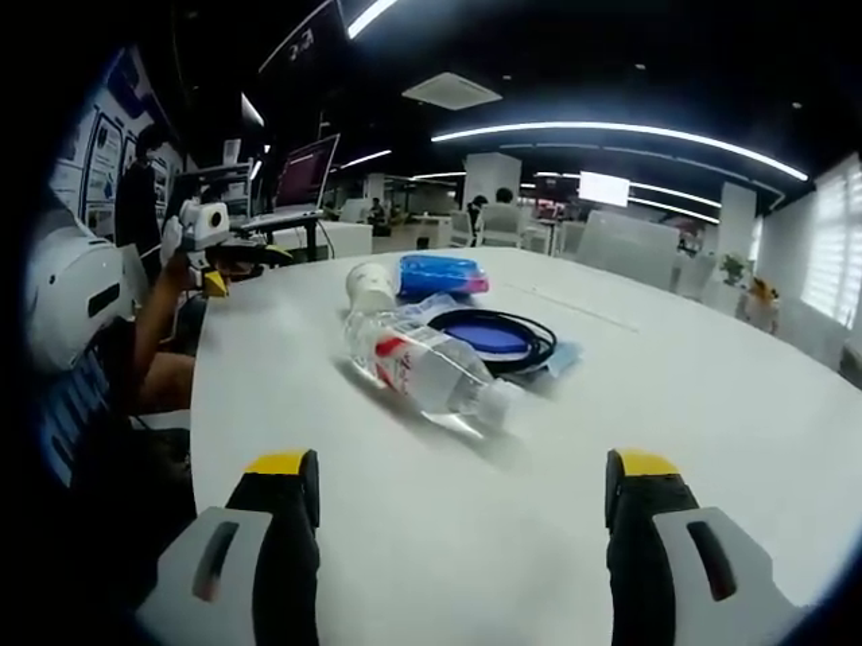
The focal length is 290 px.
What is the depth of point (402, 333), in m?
0.218
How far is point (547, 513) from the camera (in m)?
0.136
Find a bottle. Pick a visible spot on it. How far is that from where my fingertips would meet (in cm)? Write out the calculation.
Where the fingertips would meet: at (481, 445), depth ≈ 12.8 cm
Bottle: at (423, 364), depth ≈ 19.7 cm
Ahead = object depth − fingertip depth = 19.7 − 12.8 = 6.9 cm
Right of the fingertips ≈ -3.5 cm
Down from the fingertips ≈ -3.0 cm
Straight-line distance = √(ahead² + right² + down²) = √(6.9² + (-3.5)² + (-3.0)²) = 8.3 cm
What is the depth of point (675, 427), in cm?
20.0
